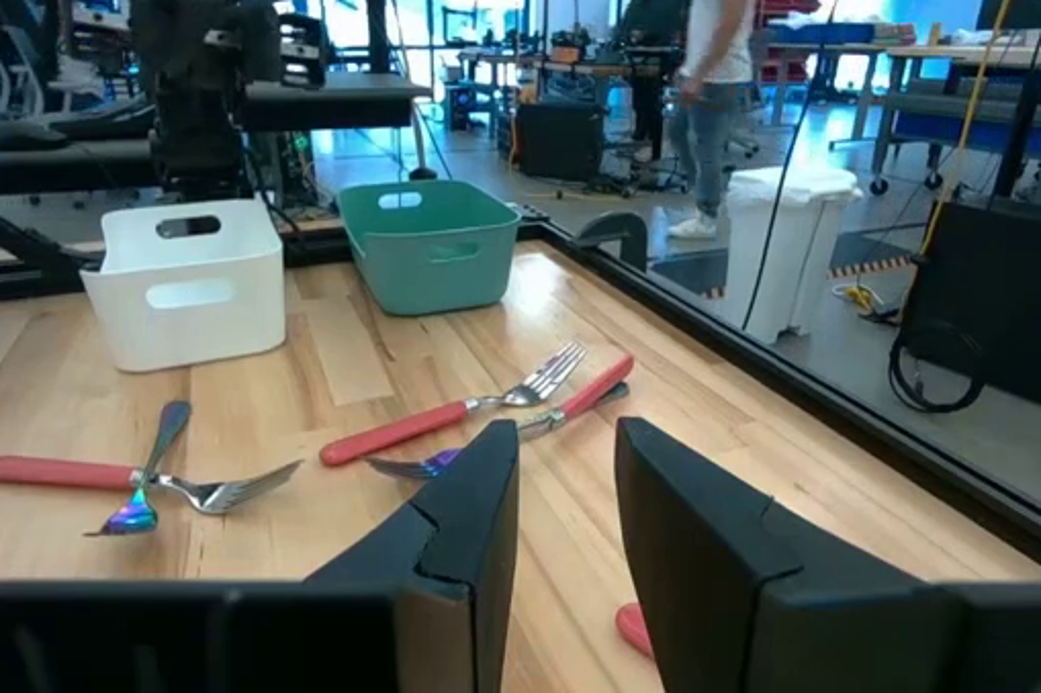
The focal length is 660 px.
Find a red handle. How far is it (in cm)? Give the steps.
Pixel: (363, 444)
Edge pixels: (321, 458), (467, 409)
Apparent size = sqrt((467 - 321)^2 + (458 - 409)^2) = 154 px
Actual size: about 9.5 cm
Depth = focal length * actual size / apparent size = 660 * 9.5 / 154 = 40.7 cm
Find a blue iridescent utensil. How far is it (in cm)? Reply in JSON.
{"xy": [131, 520], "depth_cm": 32.1}
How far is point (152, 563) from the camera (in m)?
0.32
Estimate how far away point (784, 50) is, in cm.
466.1
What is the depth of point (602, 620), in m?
0.29
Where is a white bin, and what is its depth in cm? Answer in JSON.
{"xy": [185, 293], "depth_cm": 47.6}
